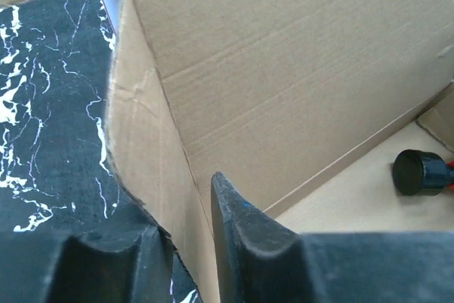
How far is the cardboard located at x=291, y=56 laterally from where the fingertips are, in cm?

4.7 right

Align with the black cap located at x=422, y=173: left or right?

right

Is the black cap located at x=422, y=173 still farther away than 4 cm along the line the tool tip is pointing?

yep

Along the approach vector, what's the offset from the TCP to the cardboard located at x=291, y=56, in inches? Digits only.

1.9

